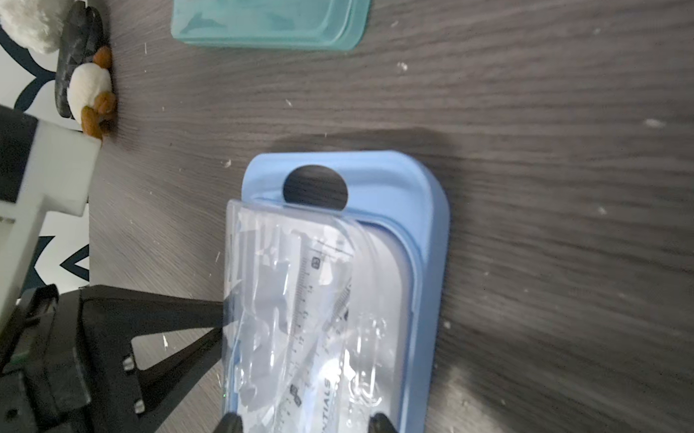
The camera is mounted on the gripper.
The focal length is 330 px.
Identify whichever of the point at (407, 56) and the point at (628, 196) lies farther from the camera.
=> point at (407, 56)
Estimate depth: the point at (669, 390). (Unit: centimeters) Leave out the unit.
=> 8.0
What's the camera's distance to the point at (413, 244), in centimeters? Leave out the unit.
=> 10.4
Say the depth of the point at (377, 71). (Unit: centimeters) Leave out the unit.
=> 12.9
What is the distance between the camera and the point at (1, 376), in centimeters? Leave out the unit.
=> 9.9
